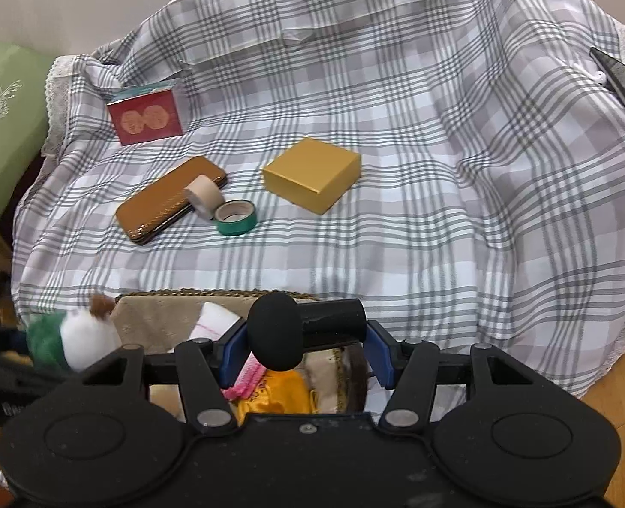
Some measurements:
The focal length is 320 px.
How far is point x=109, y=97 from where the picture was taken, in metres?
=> 0.49
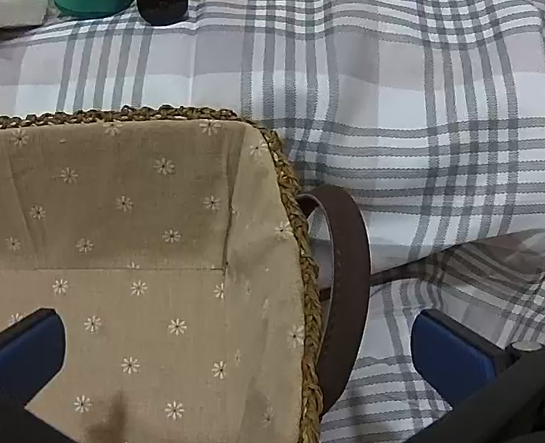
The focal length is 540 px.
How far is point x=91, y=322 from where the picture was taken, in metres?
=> 0.28
